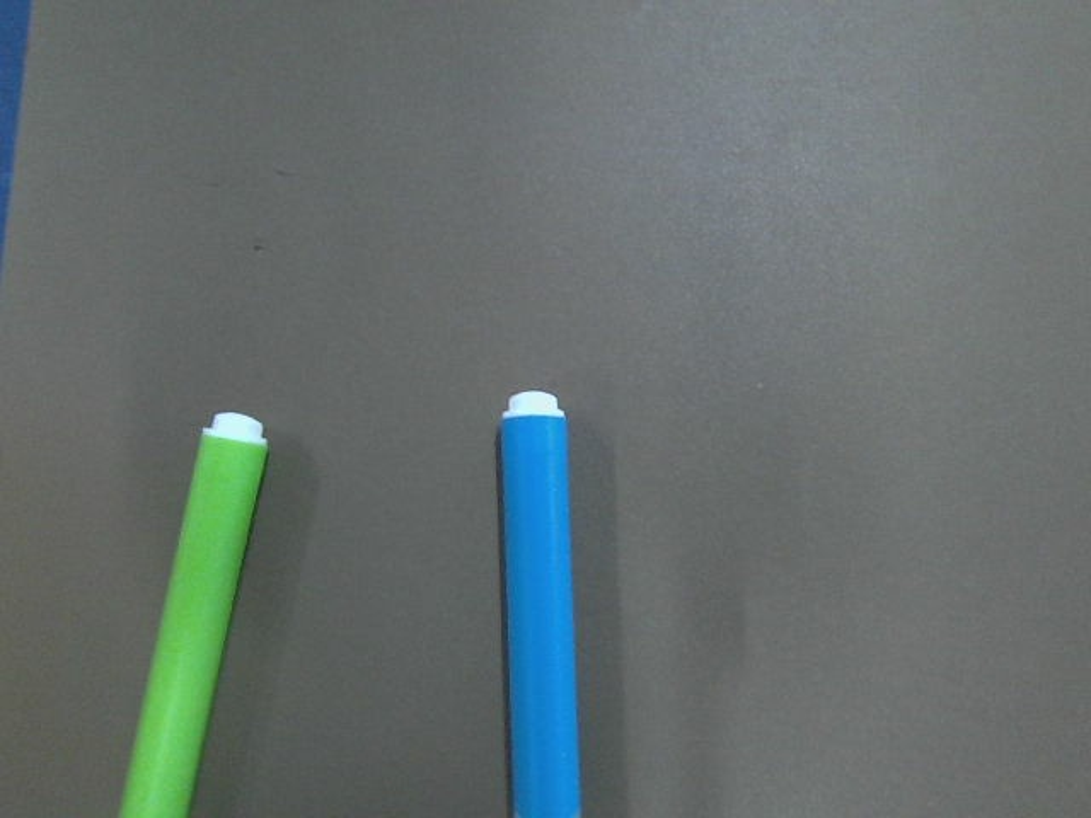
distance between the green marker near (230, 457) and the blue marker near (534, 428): 73 millimeters
